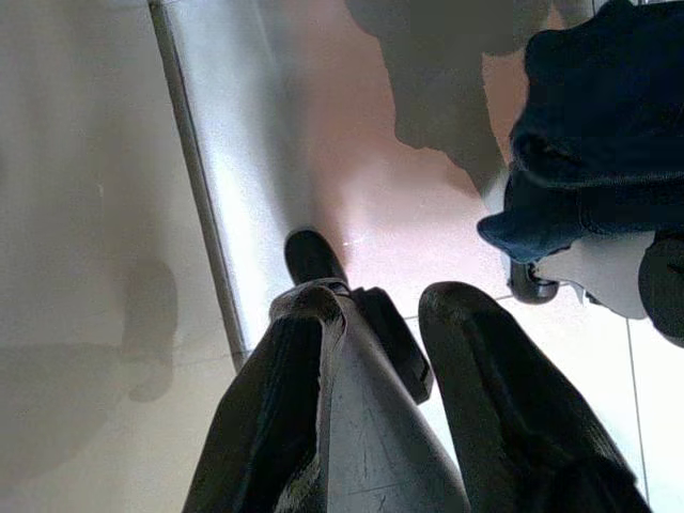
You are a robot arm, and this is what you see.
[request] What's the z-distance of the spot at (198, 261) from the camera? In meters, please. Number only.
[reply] 0.523
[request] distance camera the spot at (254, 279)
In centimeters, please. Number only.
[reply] 62.2
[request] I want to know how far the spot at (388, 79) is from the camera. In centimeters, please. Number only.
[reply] 57.3
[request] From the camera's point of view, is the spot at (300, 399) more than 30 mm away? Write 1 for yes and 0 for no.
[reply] 1
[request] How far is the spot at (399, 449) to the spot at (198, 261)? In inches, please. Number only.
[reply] 17.6
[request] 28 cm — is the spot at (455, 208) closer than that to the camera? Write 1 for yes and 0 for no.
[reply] 0
